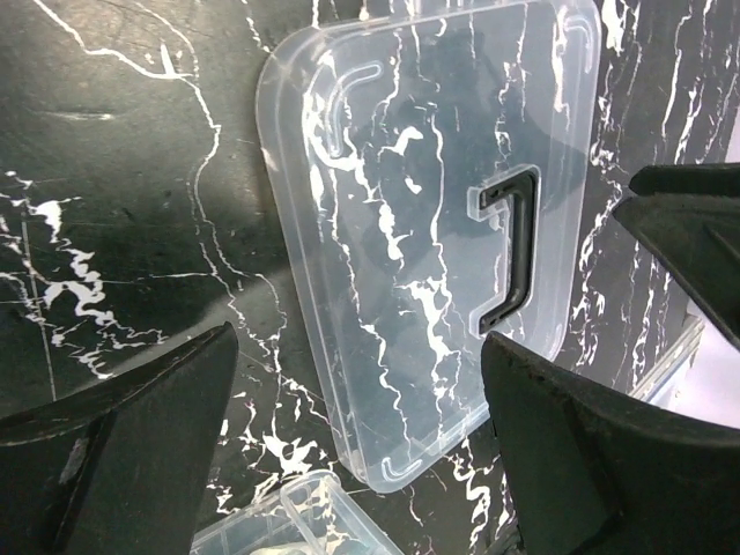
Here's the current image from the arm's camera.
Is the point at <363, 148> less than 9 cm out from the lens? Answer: no
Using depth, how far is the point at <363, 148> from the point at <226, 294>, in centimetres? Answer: 7.6 cm
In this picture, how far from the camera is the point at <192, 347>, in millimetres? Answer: 122 mm
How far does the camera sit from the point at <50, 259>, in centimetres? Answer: 12.5 cm
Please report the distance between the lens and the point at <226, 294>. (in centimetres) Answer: 16.2 cm
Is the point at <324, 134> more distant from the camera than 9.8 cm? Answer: yes
